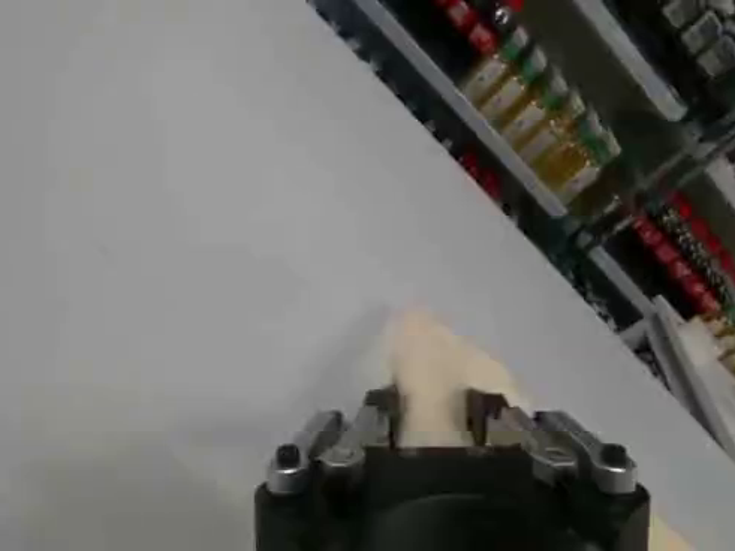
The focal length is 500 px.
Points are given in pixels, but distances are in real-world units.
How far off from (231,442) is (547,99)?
123.8 cm

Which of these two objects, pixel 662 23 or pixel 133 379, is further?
pixel 662 23

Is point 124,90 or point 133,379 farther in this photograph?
point 124,90

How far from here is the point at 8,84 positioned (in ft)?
0.623

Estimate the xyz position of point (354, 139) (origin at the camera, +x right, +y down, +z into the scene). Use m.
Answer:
(-0.010, -0.105, 0.385)

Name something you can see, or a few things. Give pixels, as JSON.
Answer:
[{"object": "T-shirt", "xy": [427, 360]}]

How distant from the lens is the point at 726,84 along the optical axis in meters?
1.088

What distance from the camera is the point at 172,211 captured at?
8.18 inches

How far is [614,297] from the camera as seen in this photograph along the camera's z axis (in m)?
1.507

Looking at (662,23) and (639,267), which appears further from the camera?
(639,267)

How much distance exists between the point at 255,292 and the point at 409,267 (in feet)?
0.443

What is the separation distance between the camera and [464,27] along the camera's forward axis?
44.84 inches

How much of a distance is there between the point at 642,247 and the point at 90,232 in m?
1.438

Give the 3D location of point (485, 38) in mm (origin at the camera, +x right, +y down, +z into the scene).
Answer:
(279, -558, 1147)

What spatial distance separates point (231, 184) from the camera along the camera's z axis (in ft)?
0.804

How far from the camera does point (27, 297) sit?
14.8 cm

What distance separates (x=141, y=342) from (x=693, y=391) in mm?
1043

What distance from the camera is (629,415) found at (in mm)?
456
